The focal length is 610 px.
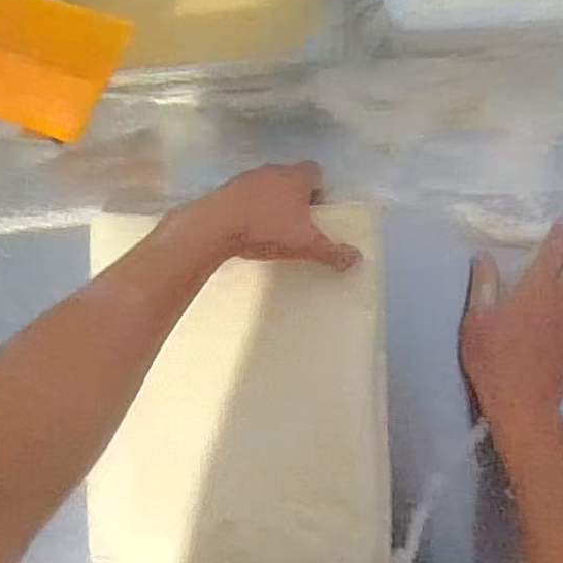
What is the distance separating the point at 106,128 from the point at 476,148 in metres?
0.361

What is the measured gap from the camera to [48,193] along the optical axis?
25.25 inches

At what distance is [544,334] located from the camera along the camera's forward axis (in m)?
0.517

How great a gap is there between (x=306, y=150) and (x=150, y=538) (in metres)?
0.399

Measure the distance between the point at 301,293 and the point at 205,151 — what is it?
0.200 meters

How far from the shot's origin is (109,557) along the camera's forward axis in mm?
546

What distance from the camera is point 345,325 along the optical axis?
52.3 cm

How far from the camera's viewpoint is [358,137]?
1.977 ft

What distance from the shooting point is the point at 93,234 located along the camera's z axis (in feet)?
1.978

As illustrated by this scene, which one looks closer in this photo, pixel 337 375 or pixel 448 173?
pixel 337 375

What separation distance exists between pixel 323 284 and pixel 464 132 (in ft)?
0.647

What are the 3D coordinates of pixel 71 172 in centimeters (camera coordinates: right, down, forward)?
(-21.7, -10.9, 63.5)

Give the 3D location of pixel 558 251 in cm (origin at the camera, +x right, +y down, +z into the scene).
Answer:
(23.2, -2.3, 52.8)

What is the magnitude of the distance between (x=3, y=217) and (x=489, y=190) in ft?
1.606

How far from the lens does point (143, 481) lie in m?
0.550

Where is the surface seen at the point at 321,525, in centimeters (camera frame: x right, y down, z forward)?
(3.3, 21.1, 51.2)

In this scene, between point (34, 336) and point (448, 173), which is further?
point (448, 173)

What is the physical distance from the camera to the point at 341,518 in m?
0.507

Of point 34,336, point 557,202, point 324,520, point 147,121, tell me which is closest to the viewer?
point 34,336

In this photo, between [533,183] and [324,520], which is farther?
[533,183]

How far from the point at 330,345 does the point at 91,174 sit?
308mm

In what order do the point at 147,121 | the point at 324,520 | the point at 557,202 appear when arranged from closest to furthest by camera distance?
the point at 324,520, the point at 557,202, the point at 147,121

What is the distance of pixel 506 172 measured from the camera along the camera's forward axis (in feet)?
1.888
